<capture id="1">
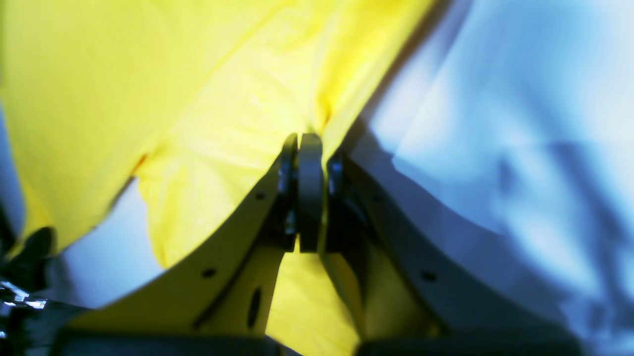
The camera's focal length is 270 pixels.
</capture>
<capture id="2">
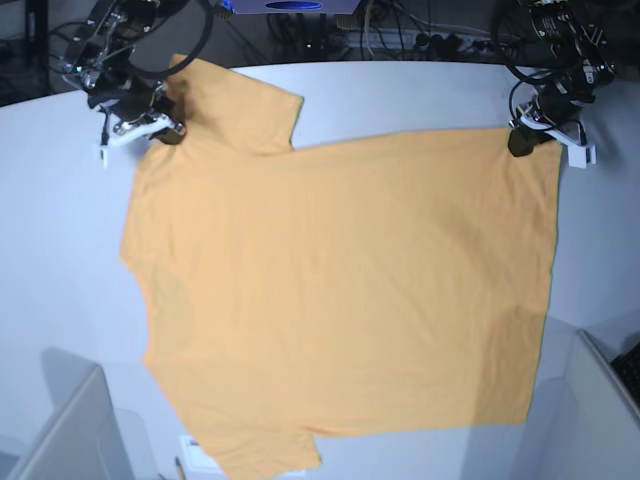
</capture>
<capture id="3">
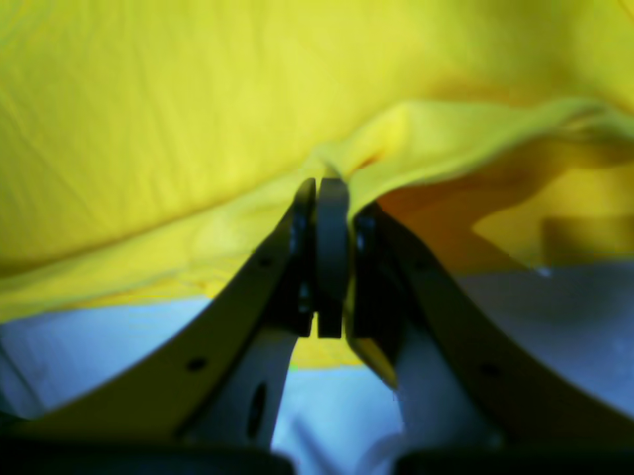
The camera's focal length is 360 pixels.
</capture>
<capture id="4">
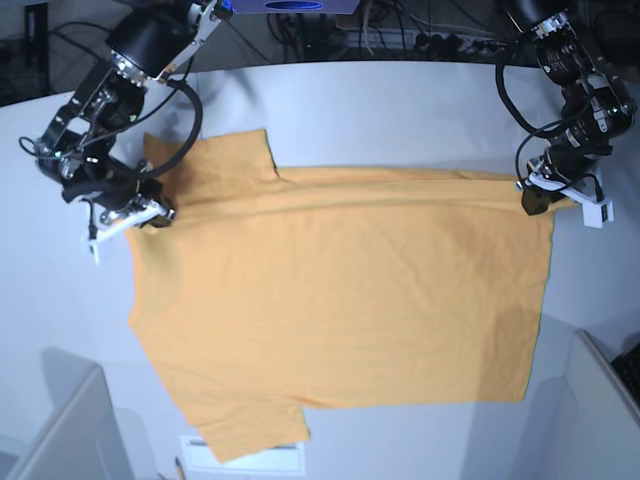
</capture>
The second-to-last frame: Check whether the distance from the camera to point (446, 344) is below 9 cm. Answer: yes
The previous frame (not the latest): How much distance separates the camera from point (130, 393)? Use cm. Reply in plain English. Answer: 5 cm from the camera.
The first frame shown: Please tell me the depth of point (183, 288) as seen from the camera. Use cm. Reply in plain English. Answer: 5 cm or so.
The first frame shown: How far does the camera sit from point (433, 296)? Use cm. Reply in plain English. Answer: Estimated at 5 cm.
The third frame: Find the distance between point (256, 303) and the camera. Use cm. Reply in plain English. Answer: Close to 7 cm.
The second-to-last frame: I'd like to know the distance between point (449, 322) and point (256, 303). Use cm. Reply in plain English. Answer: Somewhere around 4 cm.
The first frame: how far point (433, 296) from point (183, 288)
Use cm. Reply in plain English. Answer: approx 5 cm
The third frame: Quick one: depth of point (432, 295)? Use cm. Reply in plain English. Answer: Estimated at 7 cm.
